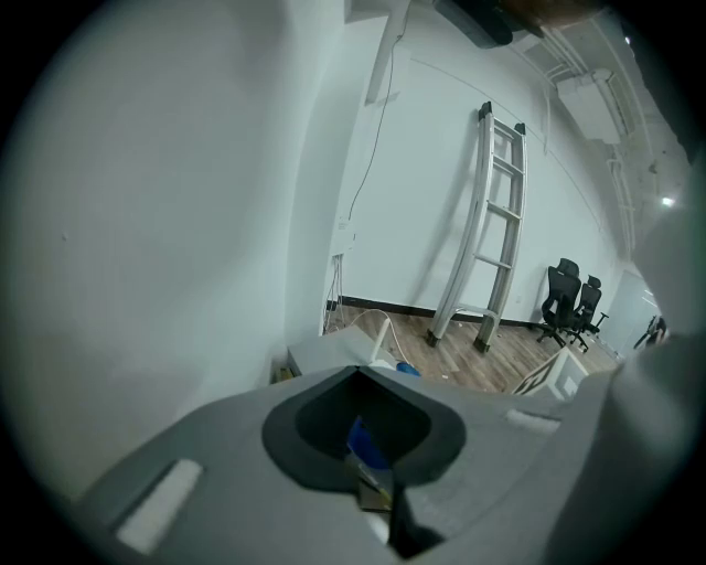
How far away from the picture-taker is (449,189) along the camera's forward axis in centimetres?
100.0

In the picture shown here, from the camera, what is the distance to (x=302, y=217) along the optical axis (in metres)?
0.390

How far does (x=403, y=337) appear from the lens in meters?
1.058

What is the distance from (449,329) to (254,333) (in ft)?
4.614

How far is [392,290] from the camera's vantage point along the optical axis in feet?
4.158

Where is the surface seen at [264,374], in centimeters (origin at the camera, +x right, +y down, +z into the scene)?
(-23.8, 24.5, 36.8)

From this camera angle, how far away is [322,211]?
0.387m

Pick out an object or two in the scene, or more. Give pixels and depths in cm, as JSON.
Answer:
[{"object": "ladder", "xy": [491, 221], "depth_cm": 108.1}, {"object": "router", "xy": [381, 338], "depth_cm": 33.1}]

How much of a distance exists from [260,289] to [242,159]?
0.236 metres

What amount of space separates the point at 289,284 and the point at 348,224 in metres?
0.508

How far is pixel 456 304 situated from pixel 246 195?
1.118 metres

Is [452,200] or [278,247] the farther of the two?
[452,200]

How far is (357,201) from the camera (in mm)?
1021

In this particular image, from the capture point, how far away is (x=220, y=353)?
0.195 metres

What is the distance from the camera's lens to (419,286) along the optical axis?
1.263 meters

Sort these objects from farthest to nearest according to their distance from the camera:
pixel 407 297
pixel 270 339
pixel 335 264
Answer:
pixel 407 297, pixel 335 264, pixel 270 339

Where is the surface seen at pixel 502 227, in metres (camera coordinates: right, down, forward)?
(1.242, -0.451, 1.100)

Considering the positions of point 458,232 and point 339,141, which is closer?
point 339,141
